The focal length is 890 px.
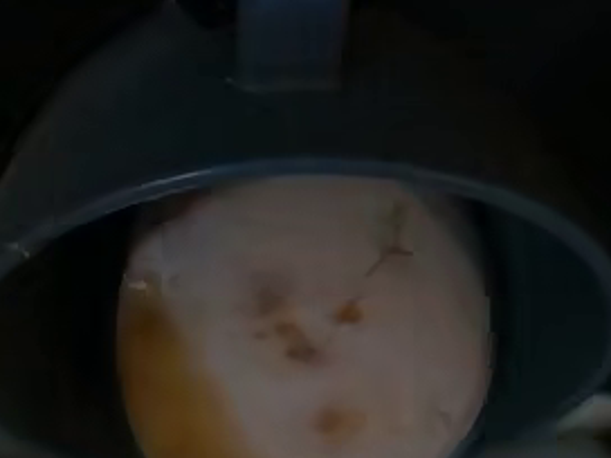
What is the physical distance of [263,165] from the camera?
0.268 feet

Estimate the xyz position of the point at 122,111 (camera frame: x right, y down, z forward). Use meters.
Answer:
(-0.020, -0.013, 0.094)

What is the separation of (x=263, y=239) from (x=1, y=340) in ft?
0.14

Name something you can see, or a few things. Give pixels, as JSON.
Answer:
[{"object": "dark grey bowl", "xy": [537, 317]}]

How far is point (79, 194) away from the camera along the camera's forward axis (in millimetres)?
89

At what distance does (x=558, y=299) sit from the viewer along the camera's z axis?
125mm

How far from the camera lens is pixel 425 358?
10.9cm

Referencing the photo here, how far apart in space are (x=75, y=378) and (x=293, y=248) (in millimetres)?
52

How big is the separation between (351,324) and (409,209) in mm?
16

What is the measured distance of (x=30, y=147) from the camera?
105 mm

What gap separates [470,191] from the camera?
3.58 inches

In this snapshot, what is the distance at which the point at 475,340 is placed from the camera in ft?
0.38

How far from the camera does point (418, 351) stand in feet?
0.36

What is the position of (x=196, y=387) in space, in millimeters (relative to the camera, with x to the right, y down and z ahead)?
(-13, 19, 108)

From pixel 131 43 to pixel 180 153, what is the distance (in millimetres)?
28
